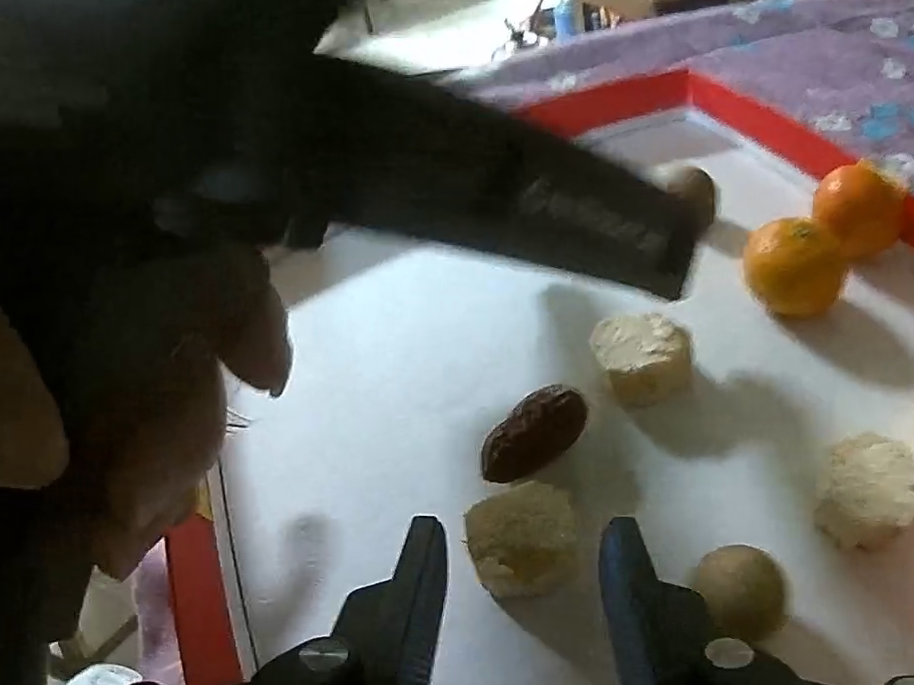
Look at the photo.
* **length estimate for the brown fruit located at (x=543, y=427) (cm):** 3.3
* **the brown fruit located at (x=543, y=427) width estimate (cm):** 1.6
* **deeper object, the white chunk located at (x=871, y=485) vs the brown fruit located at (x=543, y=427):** brown fruit
